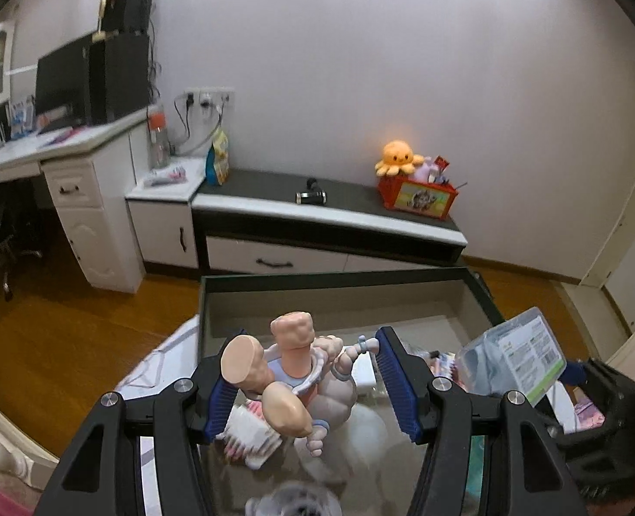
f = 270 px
The distance from the camera to the spot at (330, 234) is 1029 mm.
The spot at (534, 284) is at a depth of 1691 mm.
Along the camera's viewing axis, the spot at (495, 149) is 1142 mm out.
Comparing how far the spot at (418, 151) and the spot at (285, 300) are from the camera, the nearer is the spot at (285, 300).
The distance from the spot at (285, 300) to the spot at (495, 149) is 1499 mm.
The depth of the spot at (242, 115) is 1049 mm.
The spot at (197, 389) sits 69 mm from the camera.
The actual distance between the spot at (418, 151) and the spot at (330, 234) is close to 642 mm.
